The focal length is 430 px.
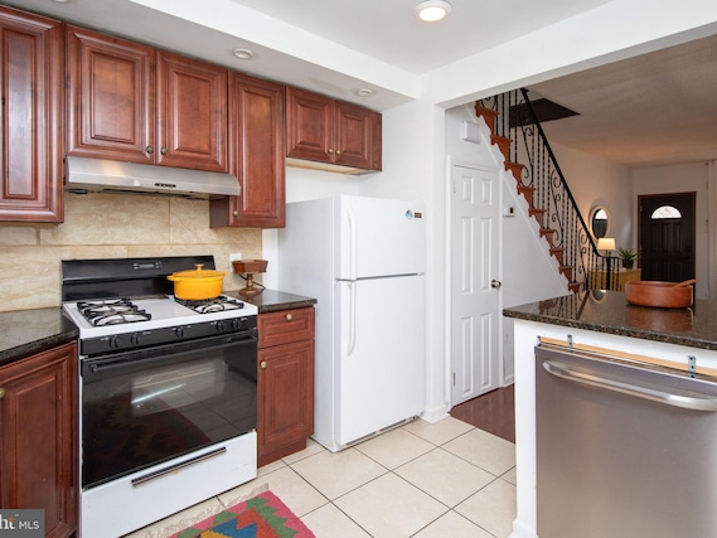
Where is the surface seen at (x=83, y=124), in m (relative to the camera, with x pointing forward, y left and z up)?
(2.07, 1.32, 0.70)

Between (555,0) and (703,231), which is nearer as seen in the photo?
(555,0)

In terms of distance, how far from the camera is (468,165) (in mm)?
3320

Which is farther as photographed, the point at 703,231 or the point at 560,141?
the point at 703,231

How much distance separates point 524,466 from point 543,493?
0.12 metres

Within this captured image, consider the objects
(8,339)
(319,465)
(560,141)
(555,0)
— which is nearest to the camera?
(8,339)

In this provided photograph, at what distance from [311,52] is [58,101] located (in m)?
1.31

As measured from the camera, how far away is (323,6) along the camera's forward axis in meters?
2.22

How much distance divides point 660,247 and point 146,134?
29.0 feet

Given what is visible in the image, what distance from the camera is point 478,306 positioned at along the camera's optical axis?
137 inches

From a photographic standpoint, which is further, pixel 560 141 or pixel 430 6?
pixel 560 141

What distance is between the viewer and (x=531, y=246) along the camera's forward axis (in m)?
4.06

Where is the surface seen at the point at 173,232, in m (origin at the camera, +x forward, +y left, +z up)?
(2.73, 1.17, 0.23)

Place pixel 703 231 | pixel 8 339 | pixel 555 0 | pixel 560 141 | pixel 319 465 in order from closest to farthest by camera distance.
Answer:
pixel 8 339
pixel 555 0
pixel 319 465
pixel 560 141
pixel 703 231

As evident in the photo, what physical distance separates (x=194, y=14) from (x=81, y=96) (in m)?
0.67

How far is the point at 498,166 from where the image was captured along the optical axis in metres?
3.64

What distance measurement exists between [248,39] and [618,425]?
7.83ft

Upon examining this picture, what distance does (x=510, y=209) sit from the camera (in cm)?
379

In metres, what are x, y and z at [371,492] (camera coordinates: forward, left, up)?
(2.27, -0.07, -1.18)

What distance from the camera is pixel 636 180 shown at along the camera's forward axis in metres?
8.28

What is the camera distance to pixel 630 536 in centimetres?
149

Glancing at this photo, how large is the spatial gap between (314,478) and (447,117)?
2.58 m

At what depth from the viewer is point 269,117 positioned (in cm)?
271
